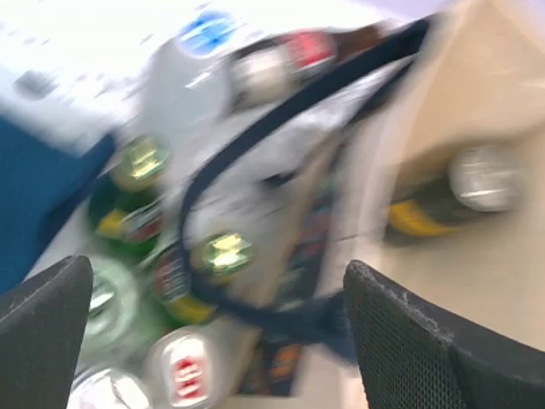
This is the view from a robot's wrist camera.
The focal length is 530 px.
need width of the can at [478, 183]
4.9 cm
Report the longest visible dimension of the can at [478, 183].
11.9 cm
How much distance separates the camera from the can at [478, 183]?
40.2 cm
